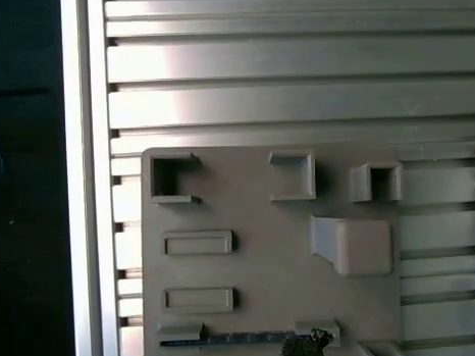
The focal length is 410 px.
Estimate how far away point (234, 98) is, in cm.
34.9
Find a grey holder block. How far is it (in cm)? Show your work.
Position in the image: (356, 245)
Endpoints: (350, 277), (352, 220)
Size in pixels = sqrt((352 - 350)**2 + (277 - 220)**2) = 57 px
Physical size ~ 2.9 cm
Distance = focal length * physical size / size in pixels = 410 * 2.9 / 57 = 20.9 cm
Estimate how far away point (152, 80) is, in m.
0.35
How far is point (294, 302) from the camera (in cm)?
34.1
